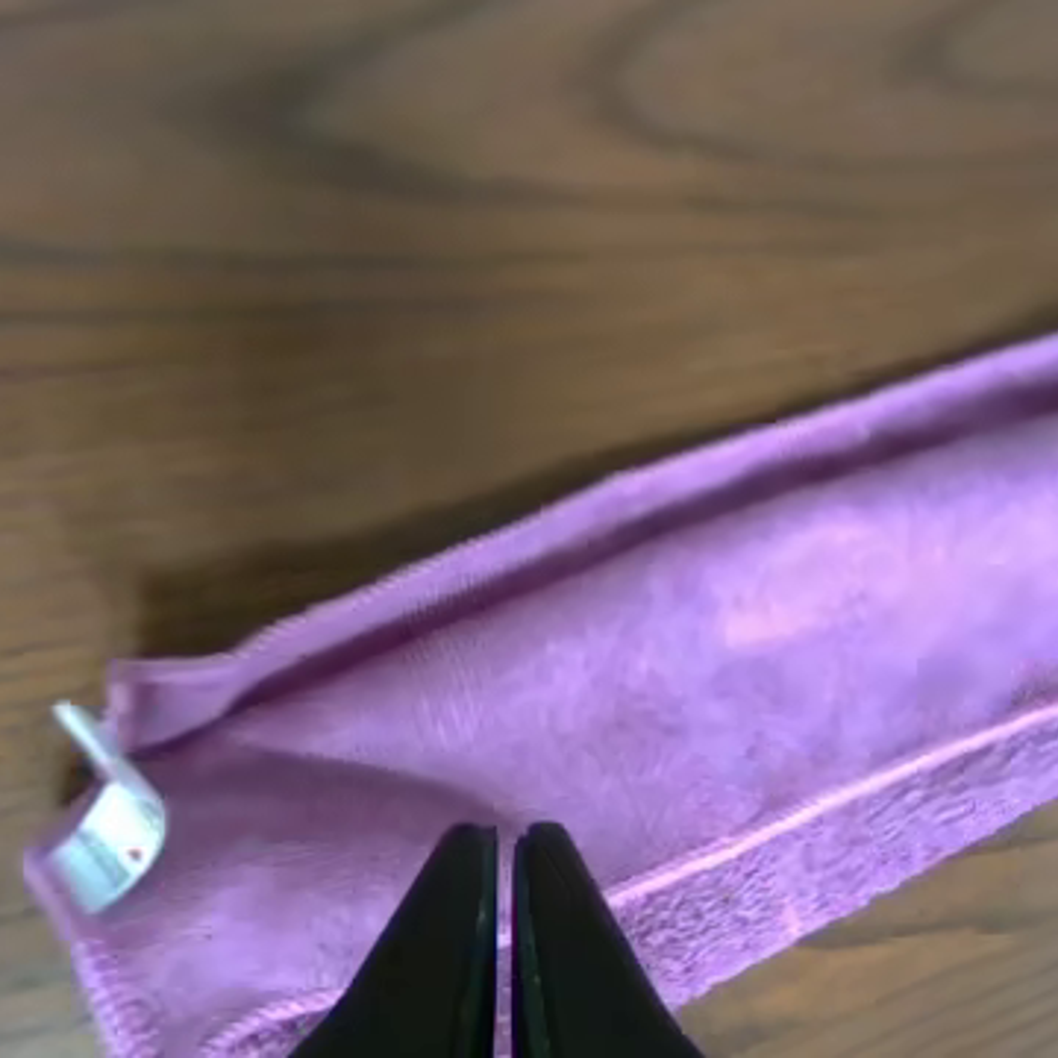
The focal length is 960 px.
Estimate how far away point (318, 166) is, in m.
0.240
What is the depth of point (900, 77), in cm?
28.8
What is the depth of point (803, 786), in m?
0.227
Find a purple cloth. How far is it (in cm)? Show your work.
Location: (868, 618)
Edge pixels: (590, 489), (766, 957)
Size in the image = √((766 - 590)² + (957 - 489)²) = 500 px
Actual size ≈ 11.8 cm
Depth = focal length × actual size / size in the image = 960 × 11.8 / 500 = 22.7 cm
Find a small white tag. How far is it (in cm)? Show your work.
Location: (104, 853)
Edge pixels: (103, 907), (113, 743)
Size in the image = √((113 - 103)² + (907 - 743)²) = 164 px
Actual size ≈ 2.9 cm
Depth = focal length × actual size / size in the image = 960 × 2.9 / 164 = 17.0 cm
